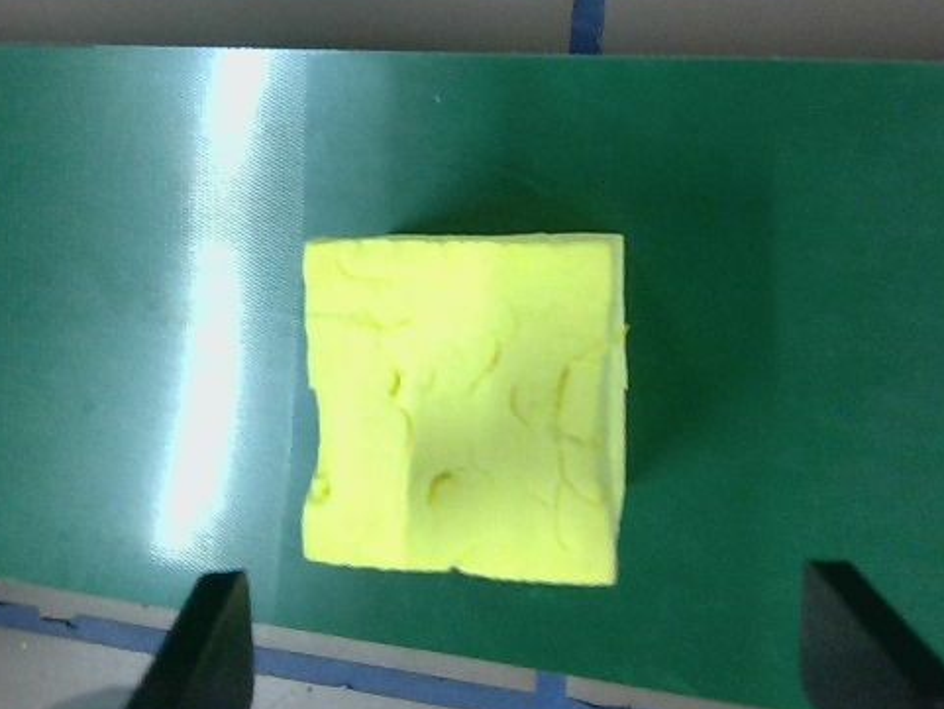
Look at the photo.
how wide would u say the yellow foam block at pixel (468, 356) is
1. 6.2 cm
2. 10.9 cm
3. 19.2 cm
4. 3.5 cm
1. 6.2 cm
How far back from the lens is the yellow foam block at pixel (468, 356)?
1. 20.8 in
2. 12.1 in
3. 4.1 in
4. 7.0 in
4. 7.0 in
